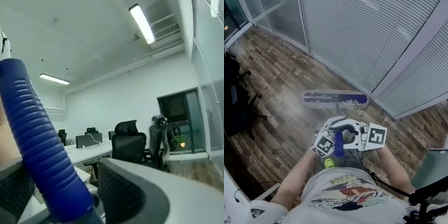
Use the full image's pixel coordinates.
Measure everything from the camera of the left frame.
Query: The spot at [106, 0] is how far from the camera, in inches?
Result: About 79.0in from the camera.
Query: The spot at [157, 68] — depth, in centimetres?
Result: It's about 378.7cm away.
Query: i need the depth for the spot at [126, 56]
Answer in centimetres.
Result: I'd say 401.3cm.
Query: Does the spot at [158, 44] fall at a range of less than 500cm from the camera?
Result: Yes.
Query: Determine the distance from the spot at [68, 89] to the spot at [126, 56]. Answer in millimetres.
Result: Straight line: 2984mm.
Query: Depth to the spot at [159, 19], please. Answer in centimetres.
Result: 277.6cm, roughly.
